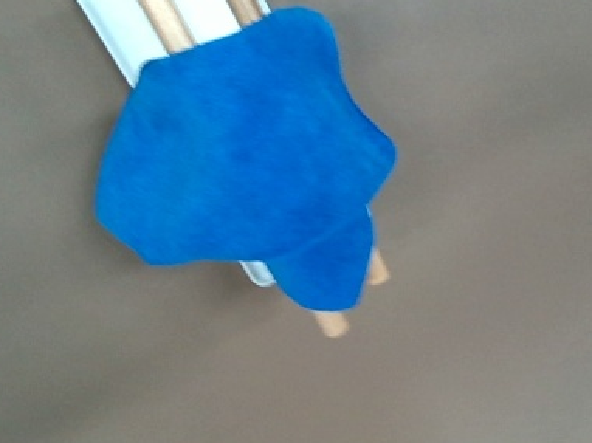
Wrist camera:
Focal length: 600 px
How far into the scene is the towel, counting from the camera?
About 297 mm
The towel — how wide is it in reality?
About 156 mm
